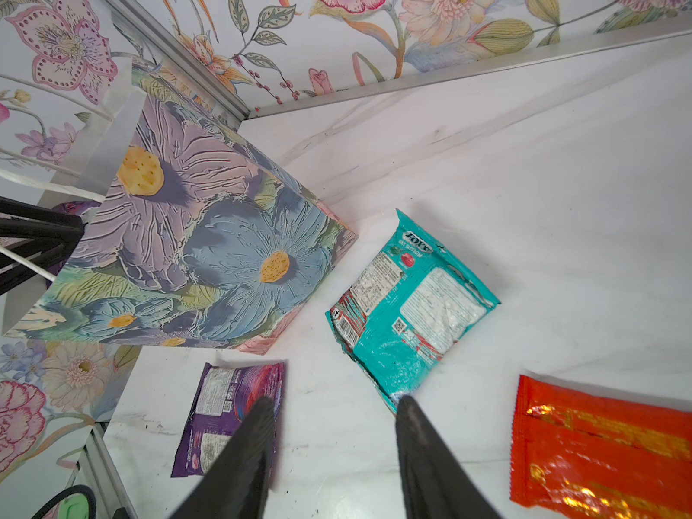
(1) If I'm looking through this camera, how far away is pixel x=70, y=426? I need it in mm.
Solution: It's 575 mm away.
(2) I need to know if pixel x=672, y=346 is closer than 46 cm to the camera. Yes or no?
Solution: yes
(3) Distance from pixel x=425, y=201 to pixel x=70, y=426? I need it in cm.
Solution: roughly 79 cm
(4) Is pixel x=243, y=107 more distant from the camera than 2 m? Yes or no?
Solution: no
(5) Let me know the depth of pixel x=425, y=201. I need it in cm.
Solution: Its depth is about 36 cm.
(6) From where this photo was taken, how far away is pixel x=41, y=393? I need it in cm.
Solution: Around 53 cm.
